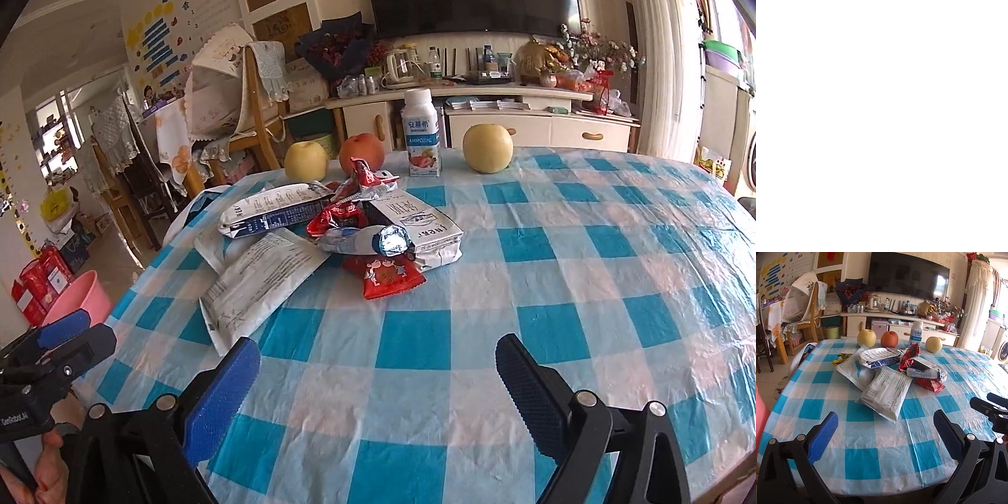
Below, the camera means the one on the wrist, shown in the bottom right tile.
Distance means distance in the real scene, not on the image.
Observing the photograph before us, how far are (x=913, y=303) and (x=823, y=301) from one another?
127.7 cm

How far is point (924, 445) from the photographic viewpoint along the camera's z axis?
166 millimetres

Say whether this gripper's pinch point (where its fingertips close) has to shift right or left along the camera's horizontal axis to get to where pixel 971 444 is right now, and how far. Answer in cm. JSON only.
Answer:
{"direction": "right", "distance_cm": 5.3}

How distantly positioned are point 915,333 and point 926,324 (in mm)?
1251

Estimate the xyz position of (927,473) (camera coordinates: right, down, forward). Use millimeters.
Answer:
(67, 143, 125)

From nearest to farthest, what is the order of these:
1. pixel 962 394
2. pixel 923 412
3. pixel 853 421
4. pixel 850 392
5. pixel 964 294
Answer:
pixel 853 421 < pixel 923 412 < pixel 850 392 < pixel 962 394 < pixel 964 294

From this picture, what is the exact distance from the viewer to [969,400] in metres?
0.264

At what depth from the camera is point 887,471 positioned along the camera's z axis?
13.0 centimetres

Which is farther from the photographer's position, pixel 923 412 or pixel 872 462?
pixel 923 412

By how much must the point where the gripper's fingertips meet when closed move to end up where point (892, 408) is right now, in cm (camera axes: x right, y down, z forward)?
(1.4, 1.8, 7.6)

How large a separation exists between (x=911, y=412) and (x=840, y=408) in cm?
13.8

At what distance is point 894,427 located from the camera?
7.59 inches

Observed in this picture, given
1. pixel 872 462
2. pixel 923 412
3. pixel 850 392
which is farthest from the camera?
pixel 850 392

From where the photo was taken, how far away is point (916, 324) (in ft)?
1.395

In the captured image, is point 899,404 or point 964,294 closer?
point 899,404

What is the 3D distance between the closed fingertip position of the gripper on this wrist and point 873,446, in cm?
7.8

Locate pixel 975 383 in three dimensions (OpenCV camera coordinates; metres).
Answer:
(0.345, 0.019, 0.337)

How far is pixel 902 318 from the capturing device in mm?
1391

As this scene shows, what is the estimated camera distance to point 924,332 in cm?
148.6

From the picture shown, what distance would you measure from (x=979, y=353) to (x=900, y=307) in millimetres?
1330

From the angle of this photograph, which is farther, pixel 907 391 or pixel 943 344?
pixel 943 344

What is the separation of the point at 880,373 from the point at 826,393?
12.7 centimetres

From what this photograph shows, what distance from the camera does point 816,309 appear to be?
1.067m

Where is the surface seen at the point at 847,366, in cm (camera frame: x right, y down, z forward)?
(-7.8, -2.6, 26.2)

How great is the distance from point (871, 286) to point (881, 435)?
5.735 ft

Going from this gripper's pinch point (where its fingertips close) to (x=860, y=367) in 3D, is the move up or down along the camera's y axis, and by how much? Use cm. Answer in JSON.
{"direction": "up", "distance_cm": 6.0}

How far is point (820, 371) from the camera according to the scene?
30.0 centimetres
